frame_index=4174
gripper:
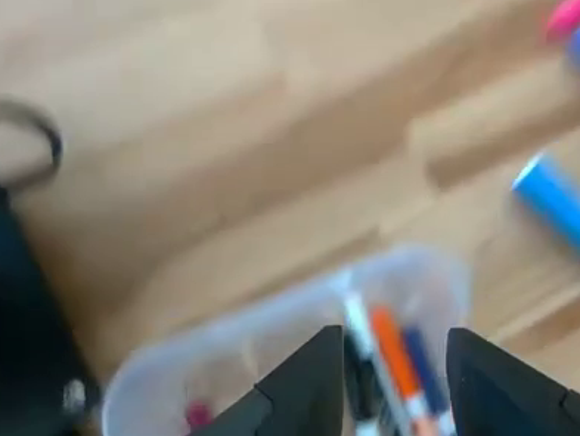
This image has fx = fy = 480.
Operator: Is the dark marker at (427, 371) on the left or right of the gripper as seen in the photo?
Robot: Right
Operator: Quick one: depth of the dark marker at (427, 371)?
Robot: 247 millimeters
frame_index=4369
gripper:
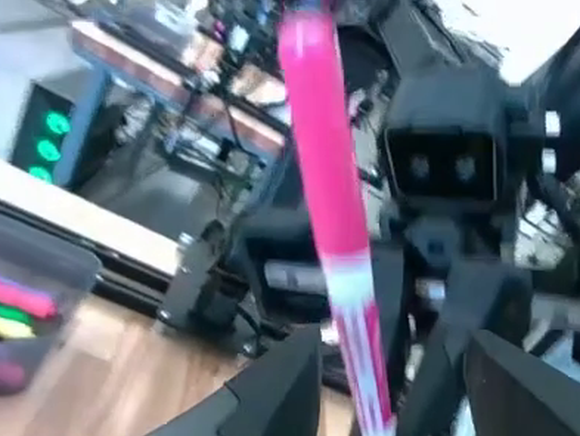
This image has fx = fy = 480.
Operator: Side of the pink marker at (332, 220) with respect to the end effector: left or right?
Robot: Left
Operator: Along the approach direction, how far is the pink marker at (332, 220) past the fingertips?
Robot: 13 millimeters
